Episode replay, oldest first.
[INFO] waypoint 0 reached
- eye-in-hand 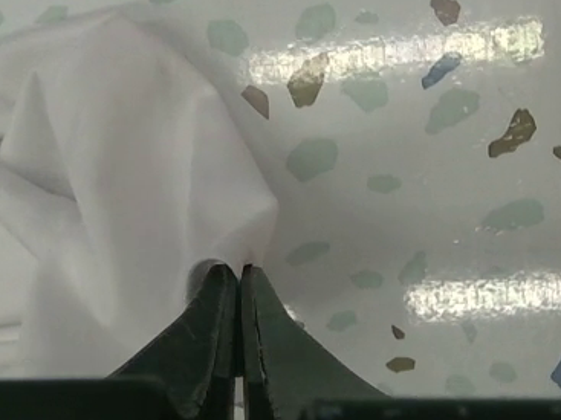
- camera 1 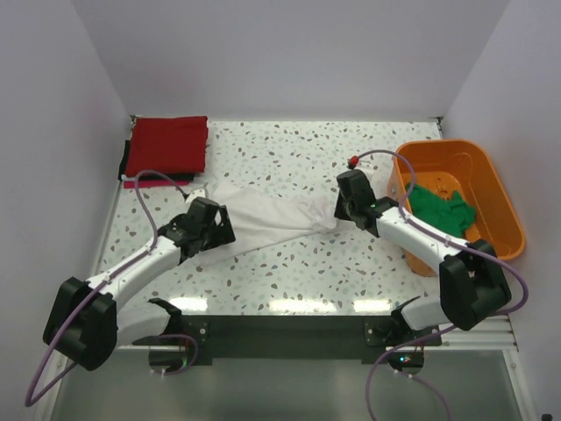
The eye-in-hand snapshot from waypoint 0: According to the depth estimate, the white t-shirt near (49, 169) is 21.6 cm from the camera.
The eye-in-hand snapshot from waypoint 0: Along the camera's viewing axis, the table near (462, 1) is 20.8 cm out.
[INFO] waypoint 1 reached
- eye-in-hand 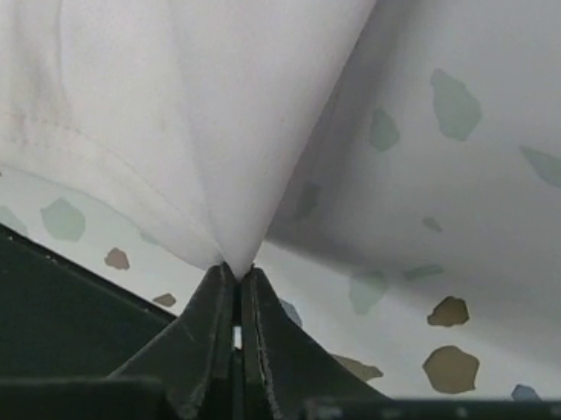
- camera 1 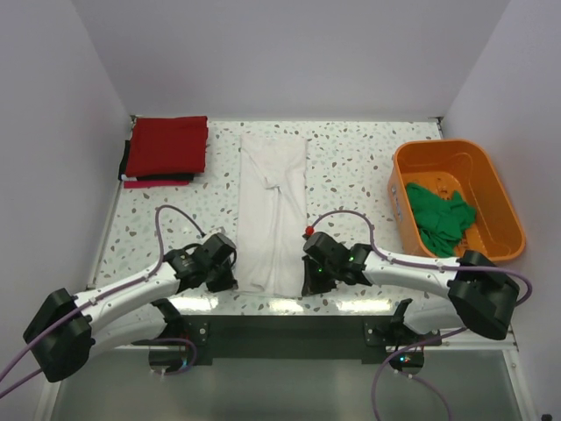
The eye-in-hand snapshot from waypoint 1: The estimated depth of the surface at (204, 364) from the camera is 8.5 cm.
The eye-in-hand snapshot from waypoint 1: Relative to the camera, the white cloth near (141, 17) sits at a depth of 13.1 cm.
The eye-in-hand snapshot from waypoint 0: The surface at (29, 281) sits 21.6 cm from the camera.
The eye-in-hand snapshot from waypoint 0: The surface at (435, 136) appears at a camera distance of 21.5 cm.
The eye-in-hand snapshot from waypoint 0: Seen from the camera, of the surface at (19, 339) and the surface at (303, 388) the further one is the surface at (19, 339).
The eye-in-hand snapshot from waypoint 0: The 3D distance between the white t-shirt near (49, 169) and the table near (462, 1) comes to 15.7 cm.
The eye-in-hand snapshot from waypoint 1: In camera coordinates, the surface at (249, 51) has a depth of 11.6 cm.
